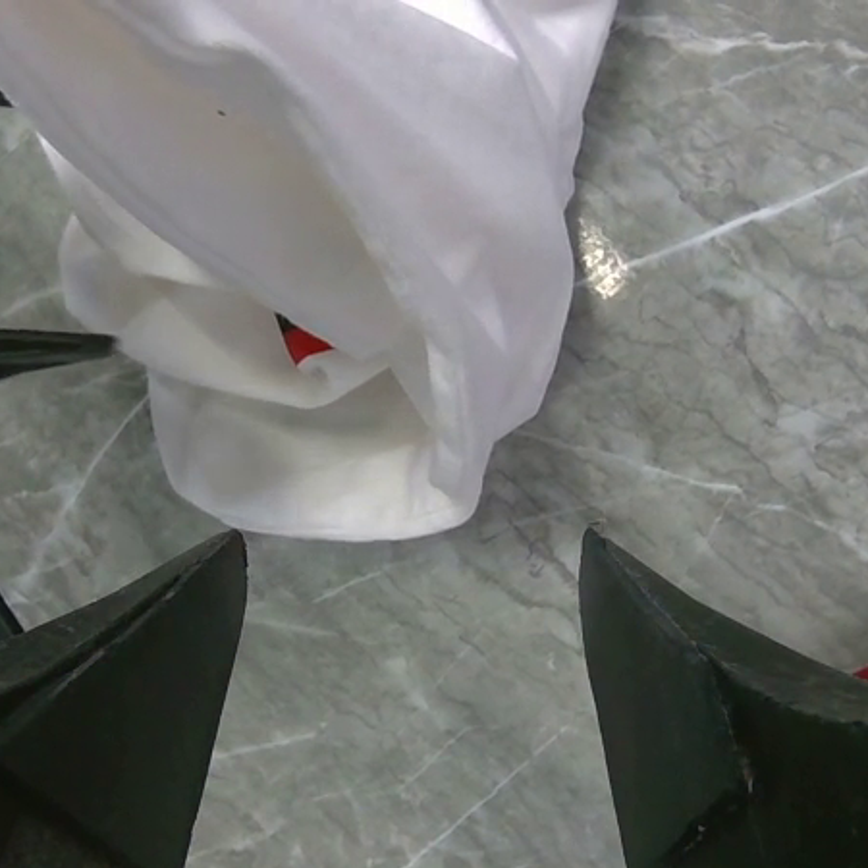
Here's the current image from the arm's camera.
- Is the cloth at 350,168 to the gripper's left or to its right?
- Left.
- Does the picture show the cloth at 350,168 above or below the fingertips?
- Above.
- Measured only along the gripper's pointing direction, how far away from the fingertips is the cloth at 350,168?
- 1.7 inches.
